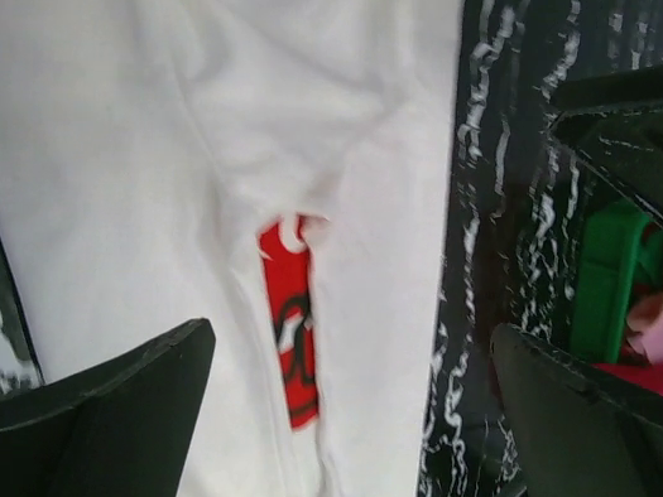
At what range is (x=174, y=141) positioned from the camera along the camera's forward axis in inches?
8.83

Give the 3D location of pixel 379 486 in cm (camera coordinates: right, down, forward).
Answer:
(4.0, 20.0, 40.3)

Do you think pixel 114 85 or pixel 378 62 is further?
pixel 378 62

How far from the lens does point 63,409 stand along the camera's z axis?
7.8 centimetres

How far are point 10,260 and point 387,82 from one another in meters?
0.213

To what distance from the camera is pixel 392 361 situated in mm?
369

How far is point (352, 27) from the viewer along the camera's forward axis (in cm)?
27.0

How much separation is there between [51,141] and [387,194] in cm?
18.9

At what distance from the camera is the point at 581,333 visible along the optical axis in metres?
0.572

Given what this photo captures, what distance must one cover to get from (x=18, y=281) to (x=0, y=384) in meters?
0.044

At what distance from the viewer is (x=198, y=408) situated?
137 millimetres

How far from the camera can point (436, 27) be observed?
31.0 centimetres

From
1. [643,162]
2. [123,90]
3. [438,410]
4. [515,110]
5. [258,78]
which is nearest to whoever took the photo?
[643,162]

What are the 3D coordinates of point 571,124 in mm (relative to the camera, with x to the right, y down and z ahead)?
(98, -51, 196)

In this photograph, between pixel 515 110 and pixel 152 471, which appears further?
pixel 515 110

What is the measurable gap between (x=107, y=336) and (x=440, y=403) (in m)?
0.302

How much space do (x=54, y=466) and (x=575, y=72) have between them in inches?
19.11

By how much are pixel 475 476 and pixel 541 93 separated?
0.398 m

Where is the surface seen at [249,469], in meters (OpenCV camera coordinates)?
(-0.051, 0.138, 0.303)

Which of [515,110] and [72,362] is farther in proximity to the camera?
[515,110]

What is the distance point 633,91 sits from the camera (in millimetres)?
188

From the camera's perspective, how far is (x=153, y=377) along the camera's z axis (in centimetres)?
10.6

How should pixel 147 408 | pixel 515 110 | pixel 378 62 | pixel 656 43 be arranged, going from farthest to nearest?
pixel 656 43 > pixel 515 110 > pixel 378 62 > pixel 147 408
